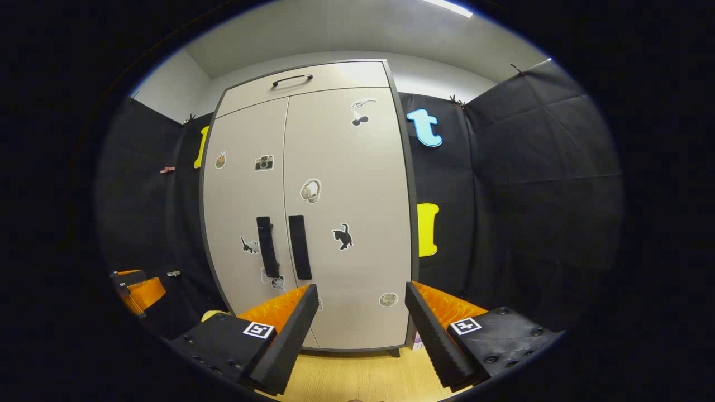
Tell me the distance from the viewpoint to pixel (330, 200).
It's 36.6 cm away.

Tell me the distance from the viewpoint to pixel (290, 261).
It's 36.5 cm away.

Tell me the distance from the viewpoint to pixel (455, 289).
It's 90.7 cm away.

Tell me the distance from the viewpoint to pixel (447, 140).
It's 92.6 cm away.

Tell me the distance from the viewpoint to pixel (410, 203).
It's 36.1 cm away.

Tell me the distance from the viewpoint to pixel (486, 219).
It's 81.9 cm away.

